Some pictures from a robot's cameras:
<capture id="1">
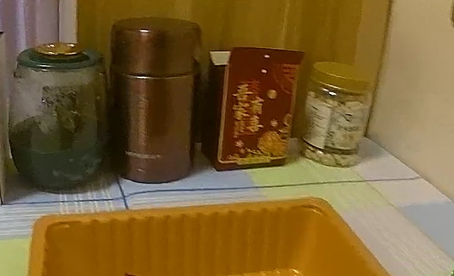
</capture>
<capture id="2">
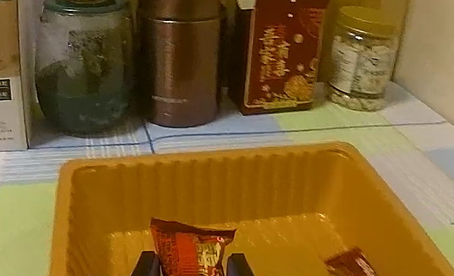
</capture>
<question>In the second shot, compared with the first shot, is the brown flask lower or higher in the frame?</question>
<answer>Higher.</answer>
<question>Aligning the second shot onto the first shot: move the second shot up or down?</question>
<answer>Down.</answer>
